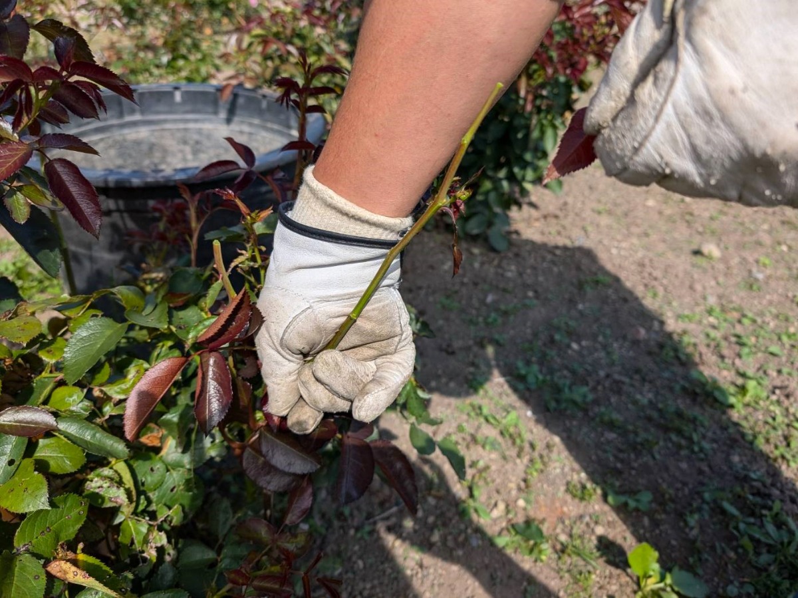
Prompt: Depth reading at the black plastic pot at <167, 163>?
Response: 48 in

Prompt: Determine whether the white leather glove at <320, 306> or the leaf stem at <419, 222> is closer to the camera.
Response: the leaf stem

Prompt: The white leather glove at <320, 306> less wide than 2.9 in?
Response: no

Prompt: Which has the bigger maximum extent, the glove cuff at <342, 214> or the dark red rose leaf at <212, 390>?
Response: the glove cuff

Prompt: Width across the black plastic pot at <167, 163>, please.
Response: 15 in

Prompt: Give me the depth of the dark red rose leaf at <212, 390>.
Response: 20 in

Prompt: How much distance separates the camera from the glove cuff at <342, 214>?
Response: 21 in

